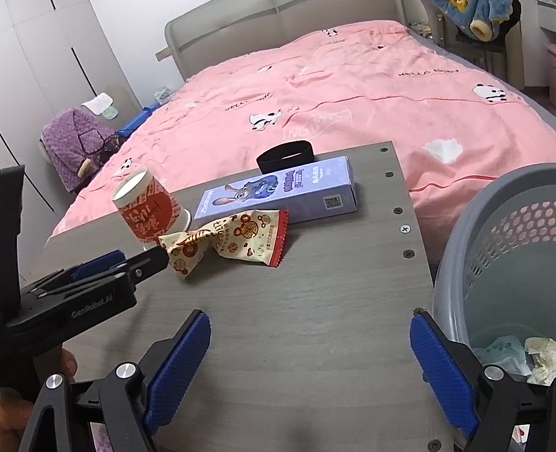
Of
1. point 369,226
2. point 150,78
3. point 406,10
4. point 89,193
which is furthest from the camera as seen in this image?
point 150,78

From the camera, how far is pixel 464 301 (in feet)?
0.42

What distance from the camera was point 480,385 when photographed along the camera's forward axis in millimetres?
58

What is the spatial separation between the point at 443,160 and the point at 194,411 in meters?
0.44

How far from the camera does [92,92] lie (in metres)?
1.88

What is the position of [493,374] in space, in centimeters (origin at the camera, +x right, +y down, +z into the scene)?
(6.4, 4.5, 5.8)

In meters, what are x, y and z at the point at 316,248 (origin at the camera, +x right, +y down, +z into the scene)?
(0.031, 0.018, 0.227)

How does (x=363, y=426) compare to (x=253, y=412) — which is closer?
(x=363, y=426)

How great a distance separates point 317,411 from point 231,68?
1918 mm

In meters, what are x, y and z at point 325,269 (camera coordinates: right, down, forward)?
(0.036, 0.032, 0.210)

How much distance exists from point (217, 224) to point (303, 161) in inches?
5.00

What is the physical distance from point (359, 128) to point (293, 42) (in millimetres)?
1731

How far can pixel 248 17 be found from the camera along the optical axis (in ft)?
5.76

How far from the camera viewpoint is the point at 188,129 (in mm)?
846

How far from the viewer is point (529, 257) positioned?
205mm

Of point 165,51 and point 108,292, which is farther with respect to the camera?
point 165,51

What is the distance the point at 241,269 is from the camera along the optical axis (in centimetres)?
24.2

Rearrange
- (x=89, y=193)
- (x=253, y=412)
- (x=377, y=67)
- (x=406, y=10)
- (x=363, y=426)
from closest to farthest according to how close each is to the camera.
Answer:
1. (x=363, y=426)
2. (x=253, y=412)
3. (x=377, y=67)
4. (x=89, y=193)
5. (x=406, y=10)

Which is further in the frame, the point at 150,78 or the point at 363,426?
the point at 150,78

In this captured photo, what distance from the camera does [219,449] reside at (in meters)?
0.14

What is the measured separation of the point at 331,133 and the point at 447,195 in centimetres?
22.8

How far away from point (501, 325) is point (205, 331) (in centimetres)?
36.8

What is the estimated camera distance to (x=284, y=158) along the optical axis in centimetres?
30.7
